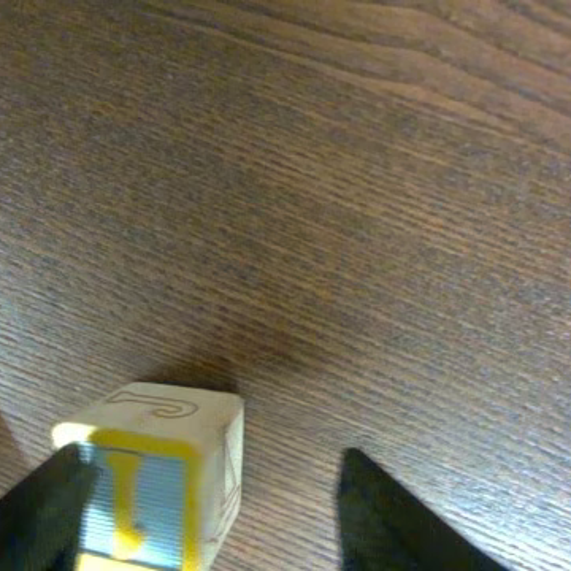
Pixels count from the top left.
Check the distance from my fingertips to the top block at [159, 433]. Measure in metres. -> ~0.012m
